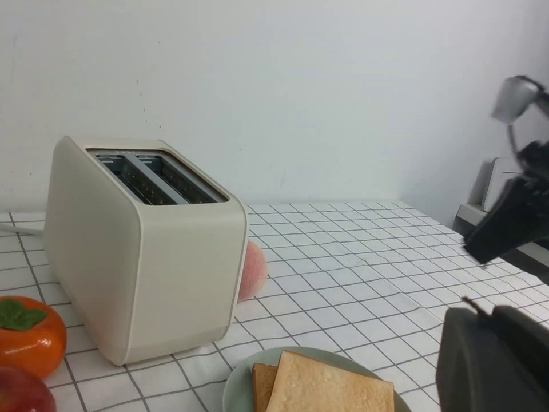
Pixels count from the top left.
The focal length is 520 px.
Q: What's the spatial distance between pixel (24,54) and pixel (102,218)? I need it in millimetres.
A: 320 millimetres
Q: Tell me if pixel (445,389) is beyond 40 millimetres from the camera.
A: yes
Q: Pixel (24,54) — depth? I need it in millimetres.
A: 656 millimetres
